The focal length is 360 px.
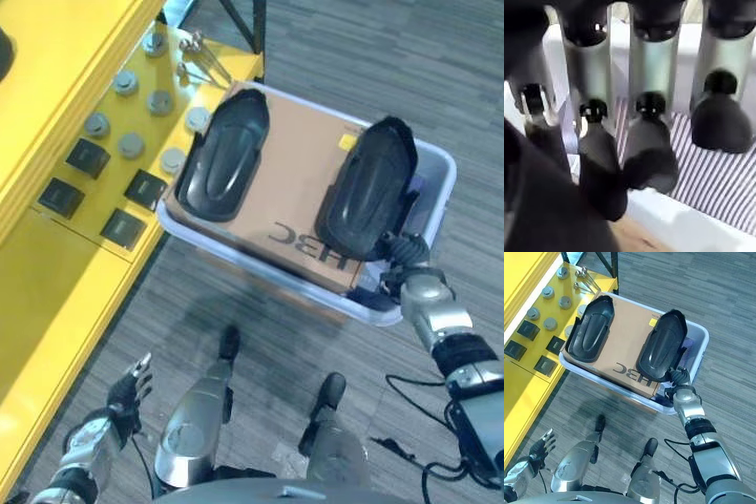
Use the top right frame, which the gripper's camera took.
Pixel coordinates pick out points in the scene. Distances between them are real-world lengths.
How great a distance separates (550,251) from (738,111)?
0.225 feet

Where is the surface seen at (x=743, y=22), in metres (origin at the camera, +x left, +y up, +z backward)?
(-0.031, 0.028, -0.108)

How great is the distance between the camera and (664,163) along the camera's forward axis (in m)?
0.103

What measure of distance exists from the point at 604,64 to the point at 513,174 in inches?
1.86

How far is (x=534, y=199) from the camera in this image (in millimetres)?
83

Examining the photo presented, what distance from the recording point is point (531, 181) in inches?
3.26

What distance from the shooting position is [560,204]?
0.299ft

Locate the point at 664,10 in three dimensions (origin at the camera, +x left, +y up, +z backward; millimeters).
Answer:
(-8, 28, -96)

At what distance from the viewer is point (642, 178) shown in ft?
0.331

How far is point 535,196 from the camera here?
0.275 ft

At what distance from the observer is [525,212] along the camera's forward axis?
0.081m

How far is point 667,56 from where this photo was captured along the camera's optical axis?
0.117 m

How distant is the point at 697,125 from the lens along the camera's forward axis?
4.61 inches

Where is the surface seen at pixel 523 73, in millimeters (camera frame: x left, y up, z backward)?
(36, 17, -119)
